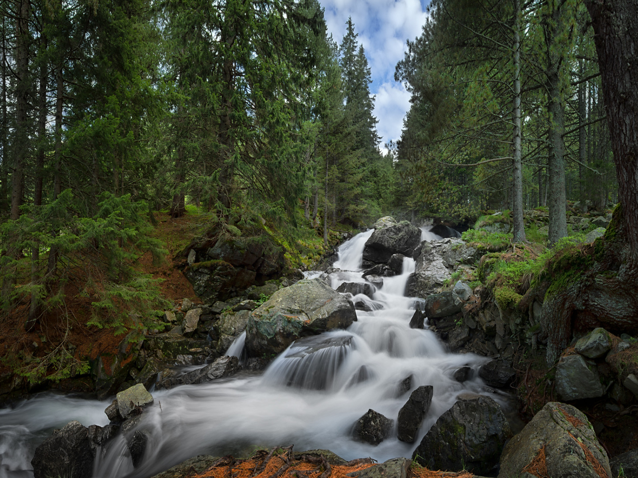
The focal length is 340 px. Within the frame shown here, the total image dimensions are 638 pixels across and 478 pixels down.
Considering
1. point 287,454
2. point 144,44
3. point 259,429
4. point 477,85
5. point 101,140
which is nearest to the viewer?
point 287,454

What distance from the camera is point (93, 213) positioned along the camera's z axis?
745cm

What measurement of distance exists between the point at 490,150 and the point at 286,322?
40.2 ft

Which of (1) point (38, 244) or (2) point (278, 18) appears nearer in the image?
(1) point (38, 244)

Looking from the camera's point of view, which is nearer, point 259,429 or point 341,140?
point 259,429

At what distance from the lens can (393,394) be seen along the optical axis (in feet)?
22.2

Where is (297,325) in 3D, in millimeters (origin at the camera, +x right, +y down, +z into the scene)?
(-571, 2302, 8915)

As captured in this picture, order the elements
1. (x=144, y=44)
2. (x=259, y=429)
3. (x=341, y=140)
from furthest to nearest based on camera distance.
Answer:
(x=341, y=140) > (x=144, y=44) > (x=259, y=429)

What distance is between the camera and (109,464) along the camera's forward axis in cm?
519

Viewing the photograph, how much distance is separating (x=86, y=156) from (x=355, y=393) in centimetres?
778

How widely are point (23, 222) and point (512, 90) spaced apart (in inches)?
475

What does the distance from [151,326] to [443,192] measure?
9.97 m

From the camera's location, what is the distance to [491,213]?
18.9 metres

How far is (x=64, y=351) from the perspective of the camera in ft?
23.0

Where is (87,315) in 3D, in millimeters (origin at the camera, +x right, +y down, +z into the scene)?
(-5802, 1918, 8384)

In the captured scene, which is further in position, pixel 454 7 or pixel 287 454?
pixel 454 7

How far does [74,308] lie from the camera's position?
825 centimetres

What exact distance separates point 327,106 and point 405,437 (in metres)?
11.9

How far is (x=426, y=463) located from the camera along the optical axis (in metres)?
4.47

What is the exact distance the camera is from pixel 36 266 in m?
7.01

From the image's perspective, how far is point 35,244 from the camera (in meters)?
6.44

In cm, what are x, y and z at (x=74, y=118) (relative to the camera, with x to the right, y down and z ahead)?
(-544, -268, 742)

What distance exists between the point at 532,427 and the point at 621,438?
1.20 metres
